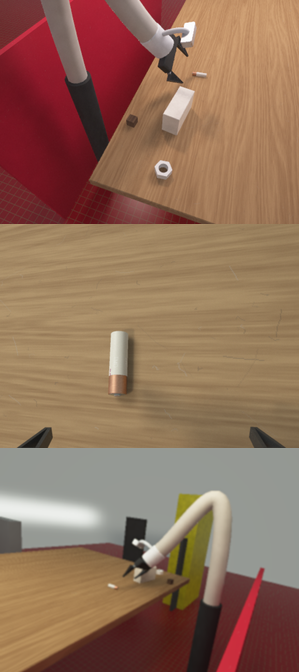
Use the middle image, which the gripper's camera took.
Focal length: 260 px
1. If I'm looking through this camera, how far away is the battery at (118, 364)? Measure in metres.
0.202
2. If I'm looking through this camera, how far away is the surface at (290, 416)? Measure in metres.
0.167
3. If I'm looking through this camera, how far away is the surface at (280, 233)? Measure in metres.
0.210
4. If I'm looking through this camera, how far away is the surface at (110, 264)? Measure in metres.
0.255
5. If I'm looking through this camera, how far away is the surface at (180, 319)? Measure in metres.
0.213
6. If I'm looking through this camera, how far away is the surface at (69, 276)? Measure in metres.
0.267
